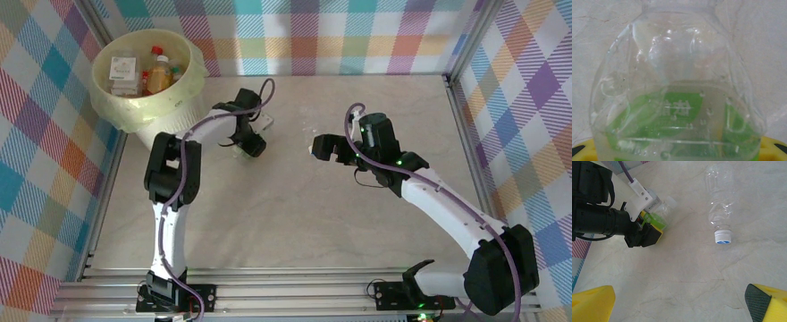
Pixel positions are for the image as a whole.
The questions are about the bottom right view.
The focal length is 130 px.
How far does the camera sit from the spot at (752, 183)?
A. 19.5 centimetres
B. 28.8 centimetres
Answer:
B.
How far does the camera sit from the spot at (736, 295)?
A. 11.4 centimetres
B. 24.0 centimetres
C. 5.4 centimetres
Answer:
B.
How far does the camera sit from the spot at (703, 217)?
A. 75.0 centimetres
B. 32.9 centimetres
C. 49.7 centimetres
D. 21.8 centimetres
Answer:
B.
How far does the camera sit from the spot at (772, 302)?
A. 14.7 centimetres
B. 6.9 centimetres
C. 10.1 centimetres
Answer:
B.
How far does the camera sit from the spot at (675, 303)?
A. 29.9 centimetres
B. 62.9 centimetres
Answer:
A.
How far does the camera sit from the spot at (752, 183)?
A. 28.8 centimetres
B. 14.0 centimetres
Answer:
A.
